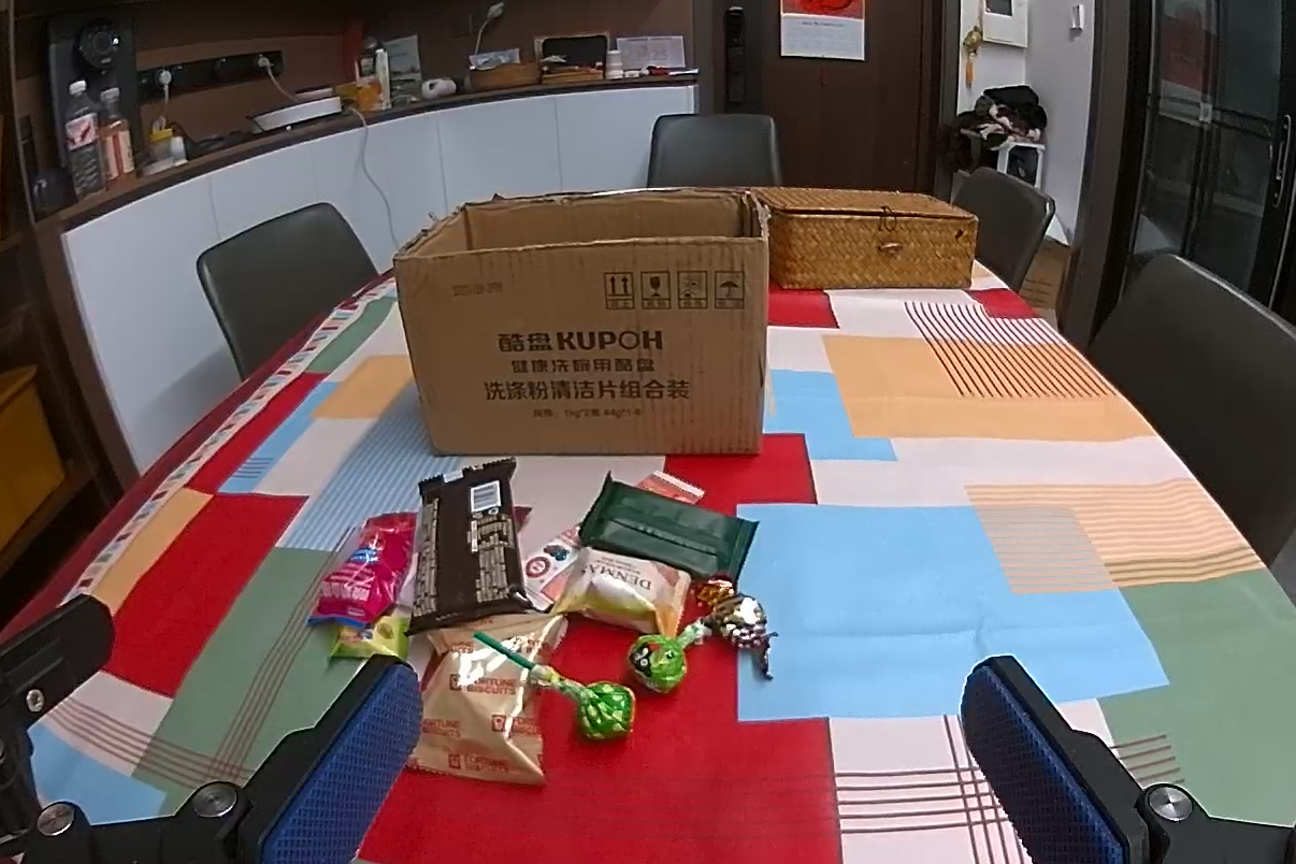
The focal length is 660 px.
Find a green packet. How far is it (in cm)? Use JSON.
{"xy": [631, 520], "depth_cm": 35.5}
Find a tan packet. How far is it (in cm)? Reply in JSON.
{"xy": [476, 700], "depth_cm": 24.4}
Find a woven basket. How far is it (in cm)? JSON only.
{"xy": [834, 239], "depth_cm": 70.3}
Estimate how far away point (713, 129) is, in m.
1.784
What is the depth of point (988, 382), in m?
0.536
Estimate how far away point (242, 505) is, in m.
0.403
